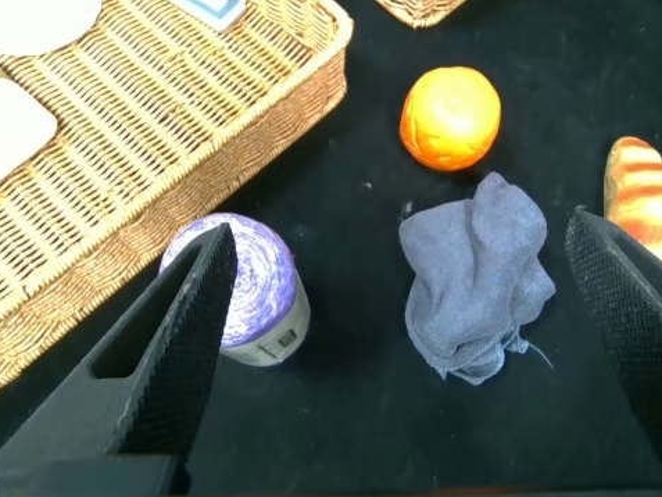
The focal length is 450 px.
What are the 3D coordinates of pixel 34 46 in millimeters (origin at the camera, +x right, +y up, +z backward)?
(-232, 159, -367)

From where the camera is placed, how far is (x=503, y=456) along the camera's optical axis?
10.99 inches

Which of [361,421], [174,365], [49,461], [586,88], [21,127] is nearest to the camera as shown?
[49,461]

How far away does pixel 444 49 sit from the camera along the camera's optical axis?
387 mm

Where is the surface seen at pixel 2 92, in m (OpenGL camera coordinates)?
(-0.242, 0.116, -0.348)

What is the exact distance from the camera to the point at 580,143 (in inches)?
14.10

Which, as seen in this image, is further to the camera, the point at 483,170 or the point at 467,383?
the point at 483,170

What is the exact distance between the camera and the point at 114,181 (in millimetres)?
339

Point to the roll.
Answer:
(242, 283)

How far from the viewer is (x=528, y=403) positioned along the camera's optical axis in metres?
0.290

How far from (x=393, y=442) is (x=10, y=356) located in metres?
0.240

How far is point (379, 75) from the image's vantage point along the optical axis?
376 millimetres

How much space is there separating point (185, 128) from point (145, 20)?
111mm

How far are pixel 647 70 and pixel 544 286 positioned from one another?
0.263 meters

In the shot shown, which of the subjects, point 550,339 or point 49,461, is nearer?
point 49,461

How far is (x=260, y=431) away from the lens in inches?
11.28

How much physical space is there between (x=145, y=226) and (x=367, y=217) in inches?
5.90

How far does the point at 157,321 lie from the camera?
8.8cm
